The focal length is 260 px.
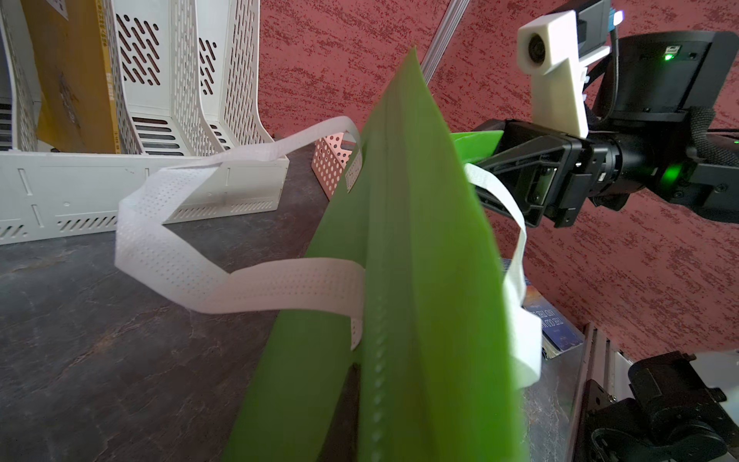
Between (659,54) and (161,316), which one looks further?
(161,316)

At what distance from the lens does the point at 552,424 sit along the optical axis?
35.9 cm

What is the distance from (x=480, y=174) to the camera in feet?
0.598

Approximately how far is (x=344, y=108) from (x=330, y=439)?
74.2 cm

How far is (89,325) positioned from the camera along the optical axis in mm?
222

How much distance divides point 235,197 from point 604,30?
0.398 m

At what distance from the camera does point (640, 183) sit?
8.88 inches

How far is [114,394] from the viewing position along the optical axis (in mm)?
199

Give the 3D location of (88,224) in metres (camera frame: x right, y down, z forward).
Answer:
(-0.287, -0.004, 0.266)

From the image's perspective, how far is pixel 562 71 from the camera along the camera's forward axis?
186mm

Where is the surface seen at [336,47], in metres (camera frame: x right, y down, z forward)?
(-0.068, -0.382, 0.583)

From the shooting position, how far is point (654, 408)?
29.6 centimetres

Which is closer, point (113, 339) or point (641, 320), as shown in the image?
point (113, 339)

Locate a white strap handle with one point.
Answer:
(527, 339)

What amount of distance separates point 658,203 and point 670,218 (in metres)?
0.033

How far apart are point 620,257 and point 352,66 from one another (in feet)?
2.425

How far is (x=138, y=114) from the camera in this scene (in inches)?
17.17

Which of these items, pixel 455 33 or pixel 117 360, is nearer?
pixel 117 360
